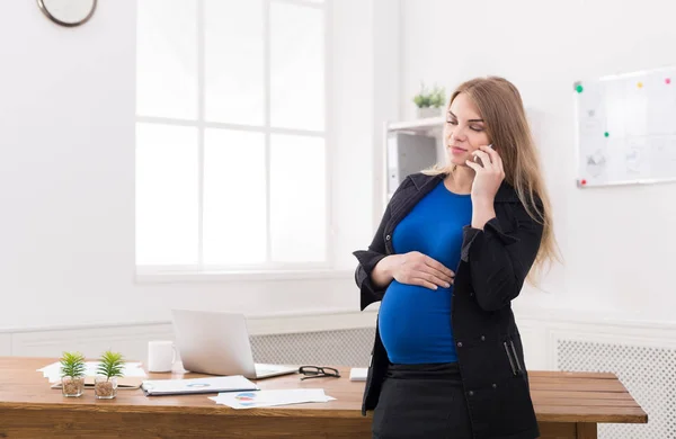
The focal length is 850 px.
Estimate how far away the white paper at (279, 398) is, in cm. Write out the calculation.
Opposite edges: (214, 401), (327, 394)
Physical span ≈ 30.8 cm
Apparent span = √((327 - 214)² + (401 - 394)²) = 113 px
Distance = focal length · physical span / apparent span = 850 · 30.8 / 113 = 231.7 cm
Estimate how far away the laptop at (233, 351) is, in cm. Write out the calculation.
Opposite edges: (180, 358), (297, 367)
Physical span ≈ 36.4 cm
Apparent span = √((297 - 180)² + (367 - 358)²) = 117 px
Distance = focal length · physical span / apparent span = 850 · 36.4 / 117 = 264.4 cm
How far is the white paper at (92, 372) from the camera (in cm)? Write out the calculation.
Opposite edges: (41, 373), (143, 367)
Physical span ≈ 33.0 cm
Apparent span = √((143 - 41)² + (373 - 367)²) = 102 px
Distance = focal length · physical span / apparent span = 850 · 33.0 / 102 = 275.0 cm
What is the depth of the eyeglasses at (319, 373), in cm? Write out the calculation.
Opposite edges: (298, 372), (338, 370)
Physical span ≈ 13.0 cm
Apparent span = √((338 - 298)² + (372 - 370)²) = 40 px
Distance = focal length · physical span / apparent span = 850 · 13.0 / 40 = 276.2 cm
